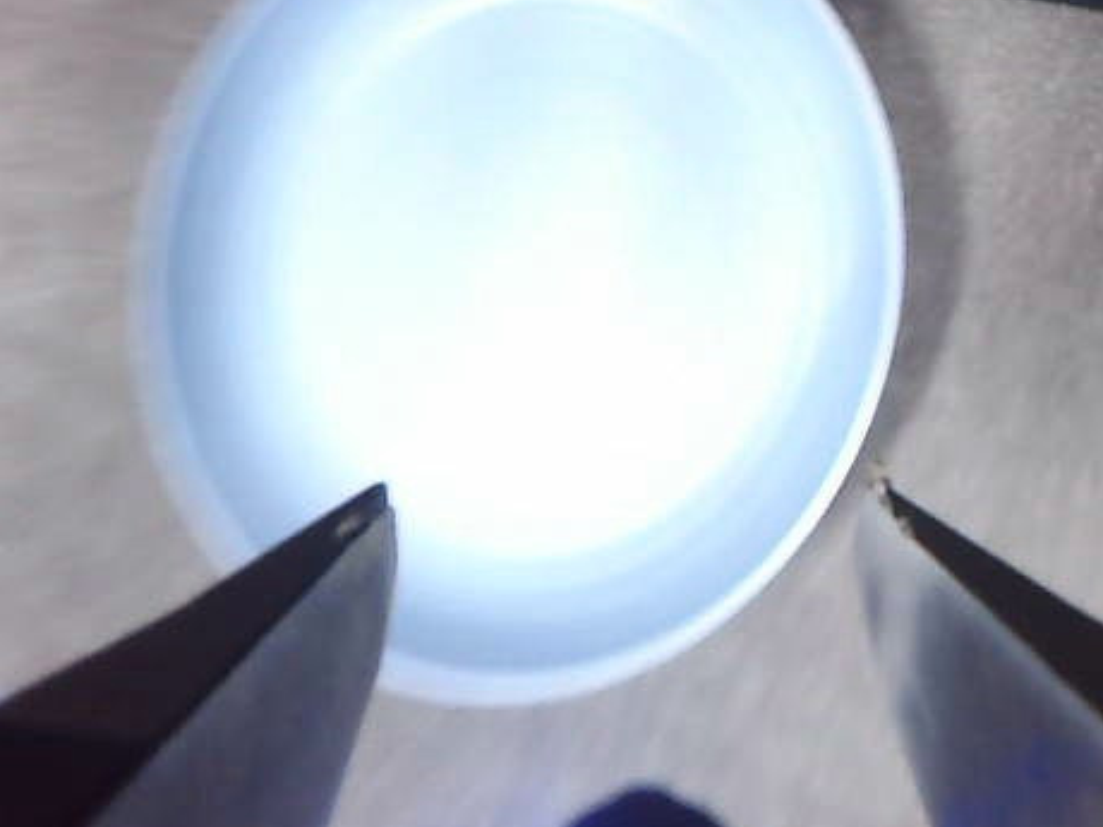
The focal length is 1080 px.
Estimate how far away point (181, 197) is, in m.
0.295
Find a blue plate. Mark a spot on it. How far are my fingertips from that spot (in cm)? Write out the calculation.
Where the fingertips would meet: at (627, 512), depth ~ 13.4 cm
Blue plate: at (540, 209), depth ~ 28.2 cm
Ahead = object depth - fingertip depth = 28.2 - 13.4 = 14.8 cm
Right of the fingertips ~ -2.3 cm
Down from the fingertips ~ -5.0 cm
Distance = sqrt(ahead**2 + right**2 + down**2) = sqrt(14.8**2 + (-2.3)**2 + (-5.0)**2) = 15.8 cm
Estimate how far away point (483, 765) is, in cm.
27.4
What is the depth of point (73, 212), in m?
0.332
